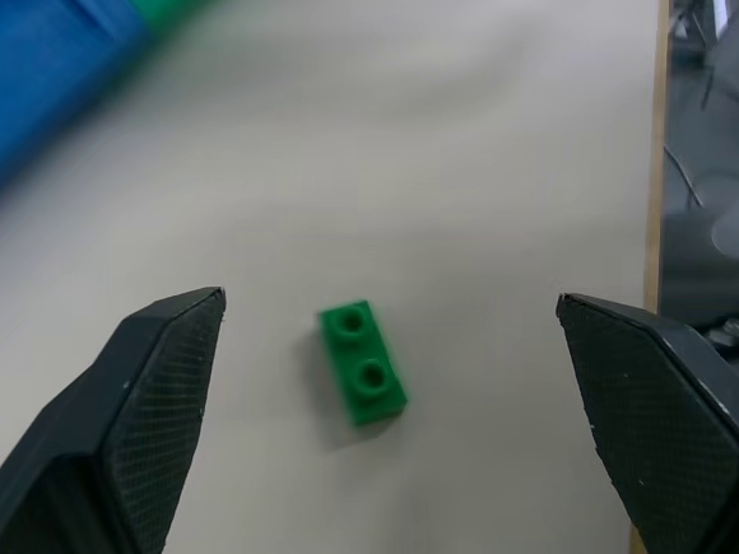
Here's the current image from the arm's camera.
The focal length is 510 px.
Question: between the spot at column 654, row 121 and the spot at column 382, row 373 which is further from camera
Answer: spot at column 654, row 121

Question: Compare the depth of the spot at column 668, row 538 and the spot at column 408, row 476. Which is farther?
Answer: spot at column 408, row 476

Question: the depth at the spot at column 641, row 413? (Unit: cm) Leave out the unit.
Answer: 7.5

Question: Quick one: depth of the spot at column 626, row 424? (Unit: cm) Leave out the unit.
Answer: 7.9

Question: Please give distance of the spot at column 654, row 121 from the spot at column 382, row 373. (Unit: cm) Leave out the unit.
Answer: 15.5

